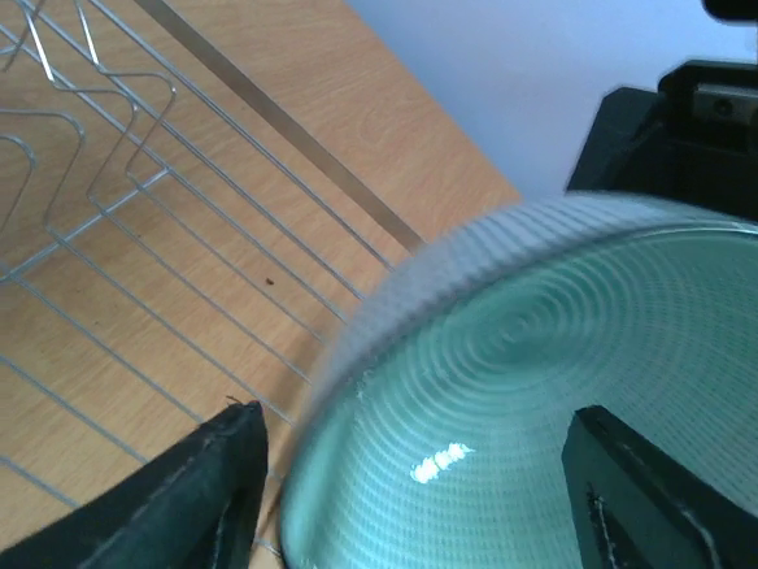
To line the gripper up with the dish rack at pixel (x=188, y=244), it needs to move 6 inches left.
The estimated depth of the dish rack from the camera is 13 inches.
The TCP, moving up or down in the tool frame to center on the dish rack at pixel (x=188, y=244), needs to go 3 inches down.
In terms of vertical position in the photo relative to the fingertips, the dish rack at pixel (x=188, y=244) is further up.
